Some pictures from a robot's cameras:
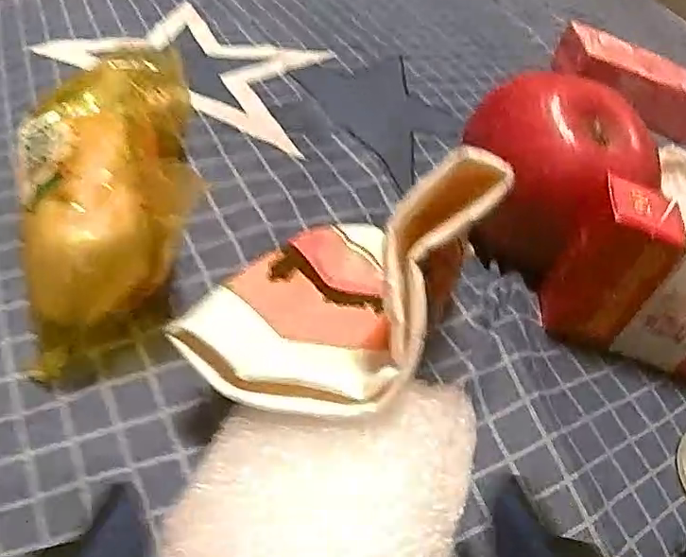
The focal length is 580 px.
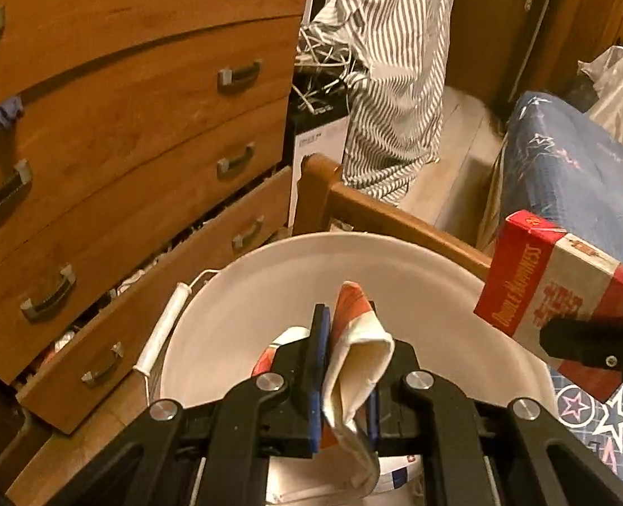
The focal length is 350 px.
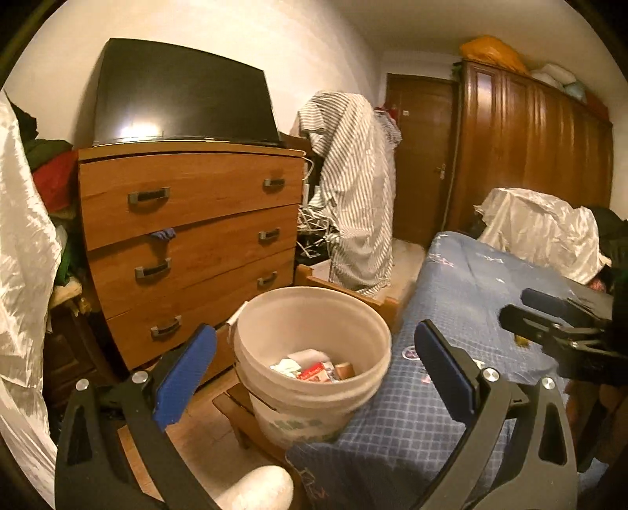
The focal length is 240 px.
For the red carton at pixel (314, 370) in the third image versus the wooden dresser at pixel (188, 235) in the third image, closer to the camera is the red carton.
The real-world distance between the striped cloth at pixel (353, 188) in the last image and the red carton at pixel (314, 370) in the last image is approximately 114.2 cm.
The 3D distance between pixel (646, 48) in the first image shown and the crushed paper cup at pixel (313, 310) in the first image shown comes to 46.8 cm.
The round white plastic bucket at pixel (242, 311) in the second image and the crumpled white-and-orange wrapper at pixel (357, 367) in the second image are 16.6 cm apart.
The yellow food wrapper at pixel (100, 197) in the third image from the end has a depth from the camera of 14.0 cm.
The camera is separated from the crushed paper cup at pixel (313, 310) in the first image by 12.7 cm.
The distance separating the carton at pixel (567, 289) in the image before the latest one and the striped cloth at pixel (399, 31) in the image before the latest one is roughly 111.2 cm.
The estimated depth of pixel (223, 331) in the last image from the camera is 73.4 cm.
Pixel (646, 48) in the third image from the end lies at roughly 43.7 cm from the camera.
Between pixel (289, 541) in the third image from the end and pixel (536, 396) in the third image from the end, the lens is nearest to pixel (289, 541) in the third image from the end.
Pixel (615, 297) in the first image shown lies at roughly 17.0 cm from the camera.
